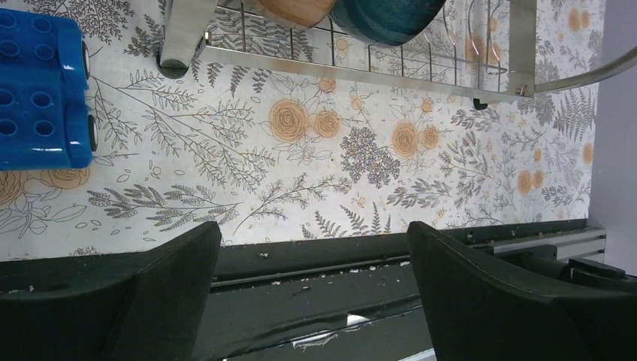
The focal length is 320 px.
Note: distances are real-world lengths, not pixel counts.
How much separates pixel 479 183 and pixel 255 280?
0.33 metres

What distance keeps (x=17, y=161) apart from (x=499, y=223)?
531 millimetres

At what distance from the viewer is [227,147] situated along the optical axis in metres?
0.28

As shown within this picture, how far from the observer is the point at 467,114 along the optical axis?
1.394 ft

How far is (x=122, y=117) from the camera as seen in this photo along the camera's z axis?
0.773ft

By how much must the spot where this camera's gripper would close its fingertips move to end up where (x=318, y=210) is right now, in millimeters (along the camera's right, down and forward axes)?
(0, 7, 172)

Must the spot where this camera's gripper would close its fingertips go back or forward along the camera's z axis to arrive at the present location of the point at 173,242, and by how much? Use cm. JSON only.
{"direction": "back", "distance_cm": 3.6}

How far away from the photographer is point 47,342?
0.182ft

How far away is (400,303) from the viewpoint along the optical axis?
382mm

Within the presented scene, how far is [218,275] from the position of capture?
0.28 metres

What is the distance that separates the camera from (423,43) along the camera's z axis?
1.244 feet

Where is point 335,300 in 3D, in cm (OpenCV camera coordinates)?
(1.6, 12.1, 33.7)

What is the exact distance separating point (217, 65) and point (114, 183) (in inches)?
4.80

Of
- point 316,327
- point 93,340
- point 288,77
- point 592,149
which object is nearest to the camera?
point 93,340

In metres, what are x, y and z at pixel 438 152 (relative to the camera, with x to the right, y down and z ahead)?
(0.147, -0.039, 0.401)

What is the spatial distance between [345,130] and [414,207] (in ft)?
0.43

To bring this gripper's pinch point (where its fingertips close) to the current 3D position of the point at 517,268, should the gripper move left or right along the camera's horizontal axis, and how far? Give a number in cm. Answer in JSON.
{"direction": "right", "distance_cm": 5.6}

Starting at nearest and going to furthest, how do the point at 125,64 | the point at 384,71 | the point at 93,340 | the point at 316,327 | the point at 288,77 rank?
1. the point at 93,340
2. the point at 125,64
3. the point at 288,77
4. the point at 316,327
5. the point at 384,71

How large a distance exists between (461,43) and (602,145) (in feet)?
1.45

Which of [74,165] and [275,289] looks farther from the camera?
[275,289]

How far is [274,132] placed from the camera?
294mm

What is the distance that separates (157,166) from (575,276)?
51.7 cm

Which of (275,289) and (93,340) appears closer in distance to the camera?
(93,340)

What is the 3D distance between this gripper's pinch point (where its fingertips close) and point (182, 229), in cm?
15.7

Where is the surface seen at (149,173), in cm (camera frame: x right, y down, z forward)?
(-13.1, -0.8, 24.6)

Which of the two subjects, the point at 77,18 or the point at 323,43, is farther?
the point at 323,43

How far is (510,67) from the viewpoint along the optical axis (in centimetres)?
38.1
